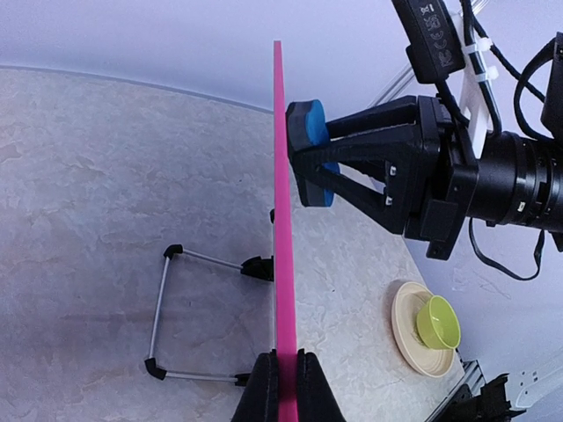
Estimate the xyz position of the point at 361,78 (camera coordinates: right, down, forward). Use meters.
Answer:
(0.205, -0.345, 0.741)

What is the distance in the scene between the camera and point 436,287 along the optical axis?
2.350 ft

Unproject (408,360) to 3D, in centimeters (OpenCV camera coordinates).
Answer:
(21.6, 25.4, 46.1)

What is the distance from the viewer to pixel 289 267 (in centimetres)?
10.4

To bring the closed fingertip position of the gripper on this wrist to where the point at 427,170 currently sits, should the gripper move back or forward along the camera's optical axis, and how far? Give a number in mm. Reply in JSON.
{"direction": "forward", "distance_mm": 53}

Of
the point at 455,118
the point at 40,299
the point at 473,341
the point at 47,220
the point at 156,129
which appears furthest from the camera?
the point at 473,341

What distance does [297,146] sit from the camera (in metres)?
0.184

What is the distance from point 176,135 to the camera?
477 millimetres

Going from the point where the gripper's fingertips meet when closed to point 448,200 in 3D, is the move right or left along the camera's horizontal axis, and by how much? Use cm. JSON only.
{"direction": "right", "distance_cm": 7.9}

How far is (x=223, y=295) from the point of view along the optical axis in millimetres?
365

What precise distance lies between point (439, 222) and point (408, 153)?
3.9cm

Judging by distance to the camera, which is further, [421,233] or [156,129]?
[156,129]

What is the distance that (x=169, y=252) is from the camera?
35.2cm

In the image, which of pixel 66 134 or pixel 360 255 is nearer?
pixel 66 134

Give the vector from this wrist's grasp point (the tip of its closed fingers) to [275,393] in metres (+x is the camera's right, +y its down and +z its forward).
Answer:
(-0.003, -0.003, -0.022)

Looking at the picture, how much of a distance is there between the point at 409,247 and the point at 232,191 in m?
0.530

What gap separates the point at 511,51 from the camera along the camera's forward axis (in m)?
0.540

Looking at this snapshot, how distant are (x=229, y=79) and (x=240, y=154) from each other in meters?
0.196

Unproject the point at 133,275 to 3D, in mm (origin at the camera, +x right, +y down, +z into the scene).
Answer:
(-165, 71, 312)

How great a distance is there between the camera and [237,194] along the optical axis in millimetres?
481

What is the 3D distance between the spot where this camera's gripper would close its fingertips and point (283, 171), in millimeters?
79

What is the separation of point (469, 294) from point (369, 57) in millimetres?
632

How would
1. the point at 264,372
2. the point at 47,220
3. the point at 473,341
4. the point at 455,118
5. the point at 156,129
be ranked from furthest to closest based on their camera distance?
the point at 473,341, the point at 156,129, the point at 47,220, the point at 455,118, the point at 264,372

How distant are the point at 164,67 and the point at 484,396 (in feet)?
2.776

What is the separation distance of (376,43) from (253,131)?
1.226 feet

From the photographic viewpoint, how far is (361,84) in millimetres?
764

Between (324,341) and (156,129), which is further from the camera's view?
(156,129)
